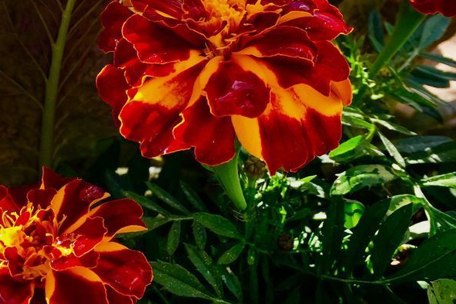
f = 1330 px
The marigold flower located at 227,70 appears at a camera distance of 0.27 m.
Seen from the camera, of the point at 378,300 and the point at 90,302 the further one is the point at 378,300.
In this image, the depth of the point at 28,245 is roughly 0.28 m.
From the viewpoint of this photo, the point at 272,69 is 0.27 m away.
